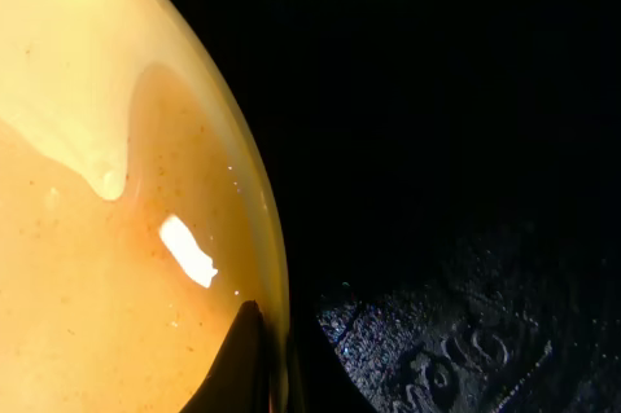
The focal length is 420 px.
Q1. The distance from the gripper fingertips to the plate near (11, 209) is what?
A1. The separation between the fingertips and the plate near (11, 209) measures 6.6 cm.

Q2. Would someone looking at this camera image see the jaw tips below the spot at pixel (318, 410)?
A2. No.

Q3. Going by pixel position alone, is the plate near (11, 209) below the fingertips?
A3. No.

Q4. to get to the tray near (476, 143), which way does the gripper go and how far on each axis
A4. My fingers reach the tray near (476, 143) once I move 4.4 cm right, 4.2 cm up and 1.0 cm forward.

